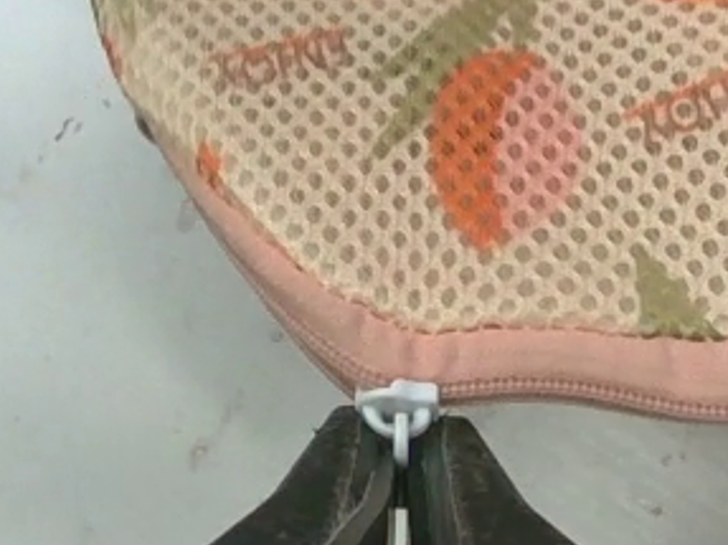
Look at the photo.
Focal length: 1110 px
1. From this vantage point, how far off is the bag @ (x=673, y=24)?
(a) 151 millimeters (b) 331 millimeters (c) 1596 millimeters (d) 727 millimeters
(a)
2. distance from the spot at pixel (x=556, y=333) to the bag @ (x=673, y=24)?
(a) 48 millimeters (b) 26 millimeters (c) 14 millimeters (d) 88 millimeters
(a)
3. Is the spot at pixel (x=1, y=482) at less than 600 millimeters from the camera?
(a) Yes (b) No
(a)
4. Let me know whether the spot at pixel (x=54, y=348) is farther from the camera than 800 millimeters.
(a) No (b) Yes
(a)
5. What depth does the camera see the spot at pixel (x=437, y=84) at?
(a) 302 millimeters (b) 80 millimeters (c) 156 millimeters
(c)
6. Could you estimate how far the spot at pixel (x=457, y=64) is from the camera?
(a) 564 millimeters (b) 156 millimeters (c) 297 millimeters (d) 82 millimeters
(b)
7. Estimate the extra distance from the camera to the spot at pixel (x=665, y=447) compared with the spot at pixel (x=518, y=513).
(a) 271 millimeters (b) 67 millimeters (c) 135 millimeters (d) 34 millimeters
(c)
